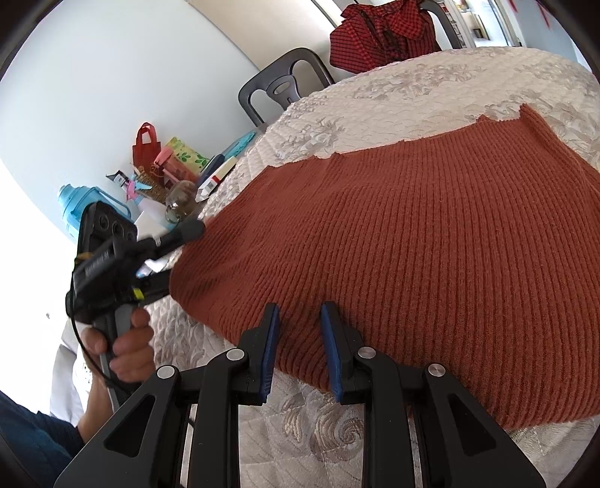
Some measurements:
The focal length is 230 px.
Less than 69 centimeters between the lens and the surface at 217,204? Yes
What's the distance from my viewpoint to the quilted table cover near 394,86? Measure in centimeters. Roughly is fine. Approx. 28 centimeters
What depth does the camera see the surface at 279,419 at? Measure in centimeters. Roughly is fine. Approx. 10 centimeters
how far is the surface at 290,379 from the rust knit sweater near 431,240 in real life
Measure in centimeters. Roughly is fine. Approx. 11 centimeters
